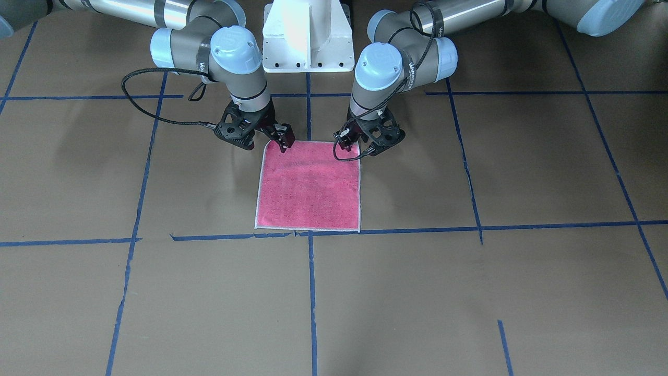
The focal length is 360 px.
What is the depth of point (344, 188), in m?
0.880
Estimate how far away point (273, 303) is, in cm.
77.1
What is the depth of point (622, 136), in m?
0.984
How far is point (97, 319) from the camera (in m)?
0.737
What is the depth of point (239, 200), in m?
0.858
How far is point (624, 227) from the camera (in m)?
0.878
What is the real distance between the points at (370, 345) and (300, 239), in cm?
26.7
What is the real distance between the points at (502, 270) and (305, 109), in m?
0.625
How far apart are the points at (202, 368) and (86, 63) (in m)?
0.879
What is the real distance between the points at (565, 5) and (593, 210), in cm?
47.9
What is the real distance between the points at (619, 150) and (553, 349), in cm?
57.4
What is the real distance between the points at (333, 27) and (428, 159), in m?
0.477
